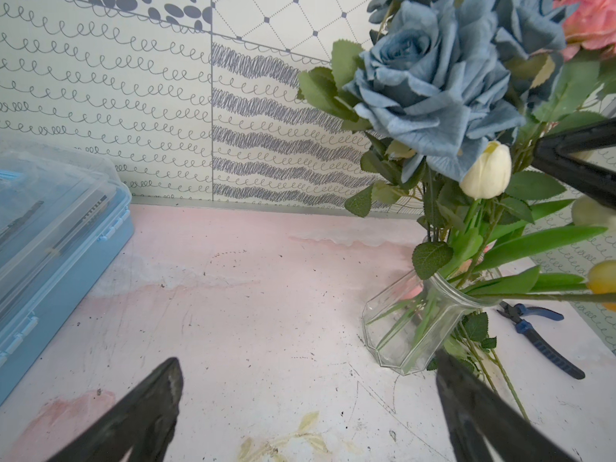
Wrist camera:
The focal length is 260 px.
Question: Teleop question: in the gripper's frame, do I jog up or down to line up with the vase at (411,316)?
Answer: Down

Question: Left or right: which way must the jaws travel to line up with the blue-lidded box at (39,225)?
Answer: Left

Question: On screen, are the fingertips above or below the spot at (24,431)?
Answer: Above

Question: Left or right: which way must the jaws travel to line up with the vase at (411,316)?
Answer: Right

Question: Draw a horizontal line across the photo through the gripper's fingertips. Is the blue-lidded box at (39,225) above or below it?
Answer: Above

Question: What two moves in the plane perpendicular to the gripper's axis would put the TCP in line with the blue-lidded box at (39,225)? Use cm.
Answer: 30.5 cm to the left and 4.4 cm down

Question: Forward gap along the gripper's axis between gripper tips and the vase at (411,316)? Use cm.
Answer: 18.0 cm

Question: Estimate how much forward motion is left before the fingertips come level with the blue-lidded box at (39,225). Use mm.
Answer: 197 mm

